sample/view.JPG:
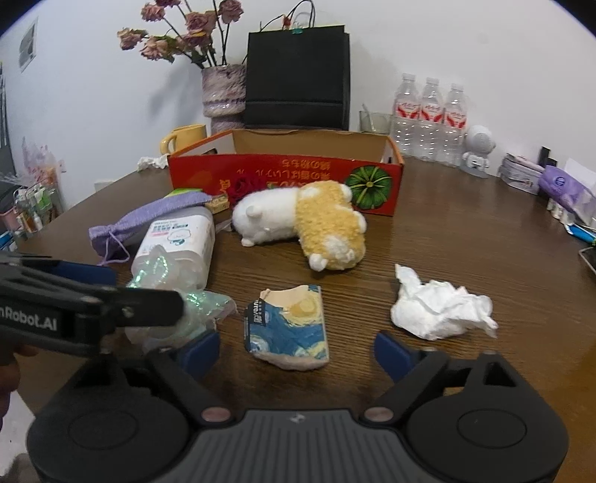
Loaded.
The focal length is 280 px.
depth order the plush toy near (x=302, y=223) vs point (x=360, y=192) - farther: point (x=360, y=192)
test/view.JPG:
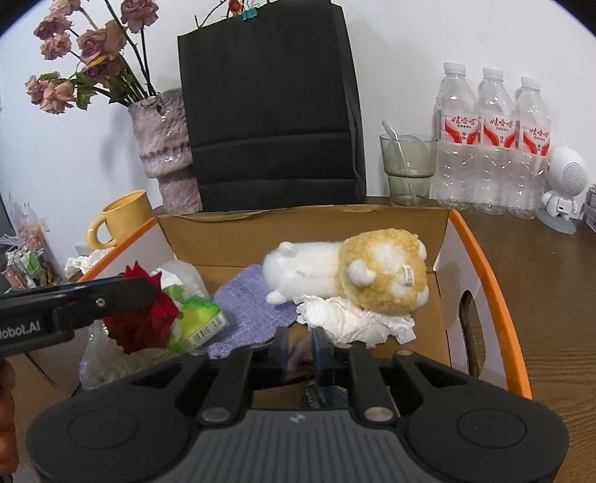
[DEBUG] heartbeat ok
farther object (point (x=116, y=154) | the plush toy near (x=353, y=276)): point (x=116, y=154)
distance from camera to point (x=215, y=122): 352 mm
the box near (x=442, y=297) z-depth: 218 mm
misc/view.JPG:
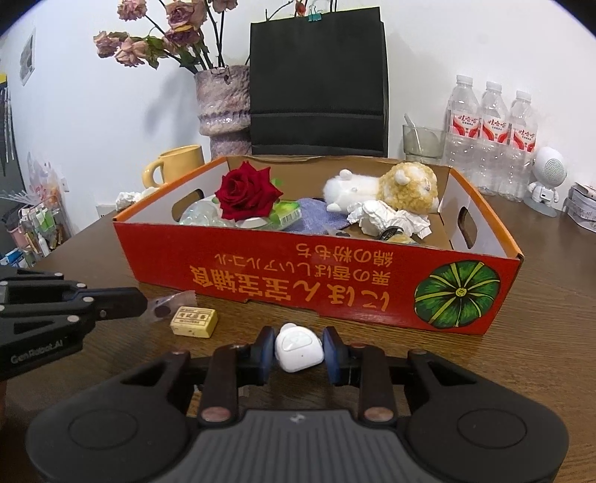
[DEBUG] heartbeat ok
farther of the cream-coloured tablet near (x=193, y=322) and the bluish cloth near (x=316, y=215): the bluish cloth
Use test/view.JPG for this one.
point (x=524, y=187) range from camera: 309 mm
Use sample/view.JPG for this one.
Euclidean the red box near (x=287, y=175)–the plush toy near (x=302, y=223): 121 mm
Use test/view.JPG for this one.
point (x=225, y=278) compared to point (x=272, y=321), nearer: point (x=272, y=321)
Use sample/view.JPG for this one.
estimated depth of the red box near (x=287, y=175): 334 mm
